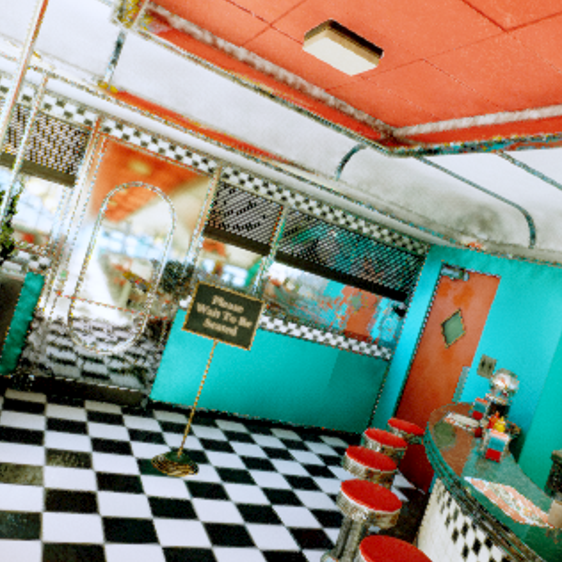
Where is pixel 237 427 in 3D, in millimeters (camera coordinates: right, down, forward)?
(-442, 1640, 6430)

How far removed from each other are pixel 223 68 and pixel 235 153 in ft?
3.73

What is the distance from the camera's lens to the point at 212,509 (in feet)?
14.3

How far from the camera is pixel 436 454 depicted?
128 inches

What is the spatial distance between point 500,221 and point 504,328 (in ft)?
3.61

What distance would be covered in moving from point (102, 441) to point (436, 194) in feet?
12.5

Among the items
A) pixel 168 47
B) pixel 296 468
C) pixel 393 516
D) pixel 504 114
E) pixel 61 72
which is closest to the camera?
pixel 393 516

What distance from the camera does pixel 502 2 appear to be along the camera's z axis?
225 cm

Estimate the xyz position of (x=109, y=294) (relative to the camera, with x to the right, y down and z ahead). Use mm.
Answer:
(-1622, 146, 5946)

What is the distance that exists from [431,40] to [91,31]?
105 inches

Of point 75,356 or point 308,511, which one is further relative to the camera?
point 75,356

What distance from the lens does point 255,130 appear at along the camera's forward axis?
197 inches

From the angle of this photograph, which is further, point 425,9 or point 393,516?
point 393,516

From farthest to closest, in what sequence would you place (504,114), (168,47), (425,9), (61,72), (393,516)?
1. (61,72)
2. (168,47)
3. (504,114)
4. (393,516)
5. (425,9)

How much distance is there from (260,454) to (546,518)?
358 centimetres

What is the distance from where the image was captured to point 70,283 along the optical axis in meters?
5.79

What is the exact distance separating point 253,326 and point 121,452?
1502mm

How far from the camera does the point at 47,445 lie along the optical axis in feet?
15.6

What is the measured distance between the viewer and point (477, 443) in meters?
3.76

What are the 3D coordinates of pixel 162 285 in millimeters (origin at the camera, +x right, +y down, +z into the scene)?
(-1147, 59, 6072)

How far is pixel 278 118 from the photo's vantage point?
16.1 feet

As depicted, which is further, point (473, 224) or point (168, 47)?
point (473, 224)

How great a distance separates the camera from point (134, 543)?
12.0 ft
